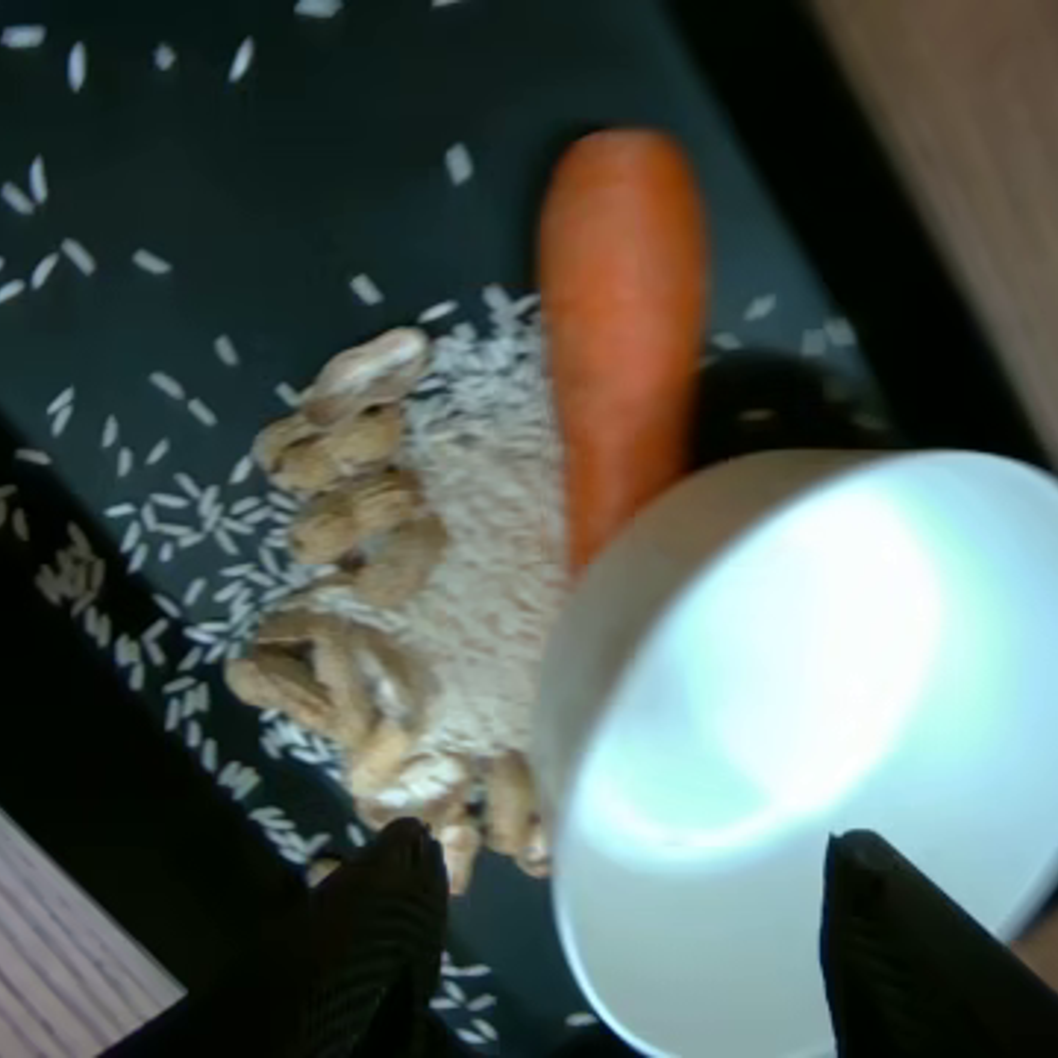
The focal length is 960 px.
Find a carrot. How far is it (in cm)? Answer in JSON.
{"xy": [621, 336], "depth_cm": 18.0}
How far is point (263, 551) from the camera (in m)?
0.19
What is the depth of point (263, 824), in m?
0.21
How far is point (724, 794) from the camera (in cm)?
19.7
